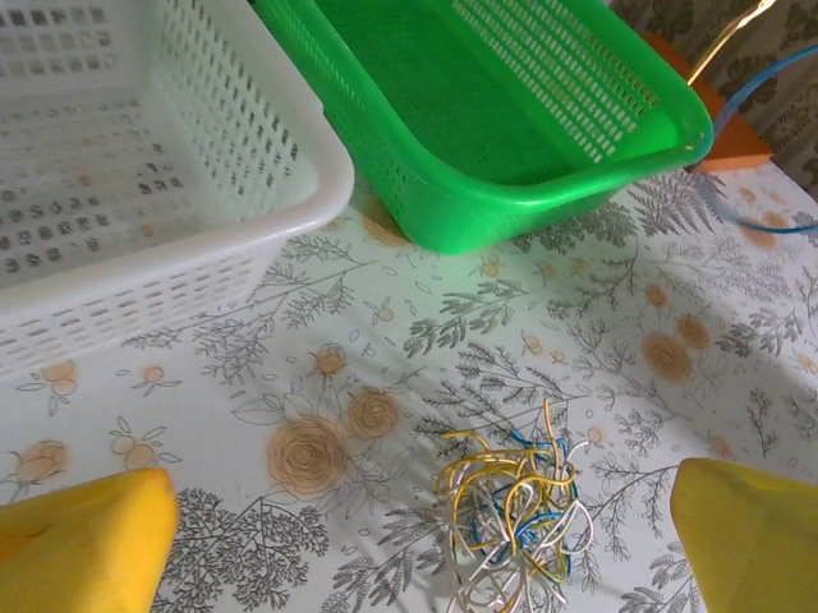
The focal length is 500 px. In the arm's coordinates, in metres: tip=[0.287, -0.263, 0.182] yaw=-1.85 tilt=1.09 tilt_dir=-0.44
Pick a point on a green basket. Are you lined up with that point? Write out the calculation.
Green basket: pixel (495, 118)
Where the gripper would land, going straight down: (320, 587)
Gap right in the picture ≈ 0.118 m
Gap up in the picture ≈ 0.370 m
Picture right, in the arm's axes = (cos(yaw), sin(yaw)) = (cos(-1.85), sin(-1.85)) = (-0.276, -0.961)
Picture up, in the arm's axes = (-sin(yaw), cos(yaw)) = (0.961, -0.276)
Move = gap right · picture right + gap up · picture up = 0.118 · (-0.276, -0.961) + 0.370 · (0.961, -0.276) = (0.323, -0.216) m
Goal = tip + move = (0.287, -0.263) + (0.323, -0.216) = (0.610, -0.479) m
Length of the move = √(0.323² + (-0.216)²) = 0.389 m
Lined up (within 0.02 m)? 0.389 ≥ 0.02, so no
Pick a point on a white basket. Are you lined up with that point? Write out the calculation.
White basket: pixel (169, 147)
Where the gripper would land, going straight down: (320, 587)
Gap right in the picture ≈ -0.125 m
Gap up in the picture ≈ 0.248 m
Picture right, in the arm's axes = (cos(yaw), sin(yaw)) = (cos(-1.85), sin(-1.85)) = (-0.276, -0.961)
Picture up, in the arm's axes = (-sin(yaw), cos(yaw)) = (0.961, -0.276)
Move = gap right · picture right + gap up · picture up = -0.125 · (-0.276, -0.961) + 0.248 · (0.961, -0.276) = (0.273, 0.052) m
Goal = tip + move = (0.287, -0.263) + (0.273, 0.052) = (0.560, -0.211) m
Length of the move = √(0.273² + 0.052²) = 0.278 m
Lined up (within 0.02 m)? 0.278 ≥ 0.02, so no
